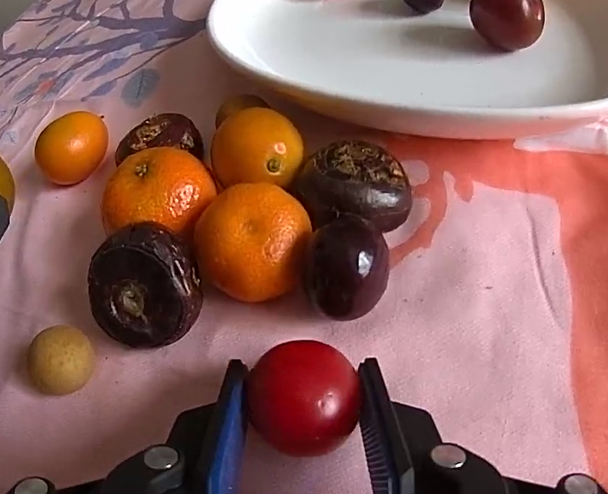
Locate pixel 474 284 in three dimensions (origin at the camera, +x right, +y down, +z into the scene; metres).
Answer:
(0.055, 0.012, 0.136)

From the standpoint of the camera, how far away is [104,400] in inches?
5.26

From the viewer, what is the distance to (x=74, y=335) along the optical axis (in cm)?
13.3

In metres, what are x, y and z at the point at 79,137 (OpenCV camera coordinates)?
(-0.108, -0.054, 0.192)

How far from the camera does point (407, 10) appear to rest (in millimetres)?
236

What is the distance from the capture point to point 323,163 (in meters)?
0.15

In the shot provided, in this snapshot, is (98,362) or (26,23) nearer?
(98,362)

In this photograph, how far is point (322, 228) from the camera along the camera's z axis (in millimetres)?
131

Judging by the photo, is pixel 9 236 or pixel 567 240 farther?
pixel 9 236

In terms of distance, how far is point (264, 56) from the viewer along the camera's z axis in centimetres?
21.4

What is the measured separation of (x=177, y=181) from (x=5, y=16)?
4.754ft

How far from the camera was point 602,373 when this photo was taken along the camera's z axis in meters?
0.11

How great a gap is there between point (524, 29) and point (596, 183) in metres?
0.08

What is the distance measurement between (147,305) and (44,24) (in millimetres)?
491

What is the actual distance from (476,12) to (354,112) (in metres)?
0.10

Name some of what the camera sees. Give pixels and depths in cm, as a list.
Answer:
- white oval plate [422, 117]: 14.0 cm
- small round red fruit [304, 397]: 10.0 cm
- pale round fruit [61, 360]: 12.5 cm

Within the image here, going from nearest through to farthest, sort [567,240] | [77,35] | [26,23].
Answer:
[567,240]
[77,35]
[26,23]

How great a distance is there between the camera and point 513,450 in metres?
0.10
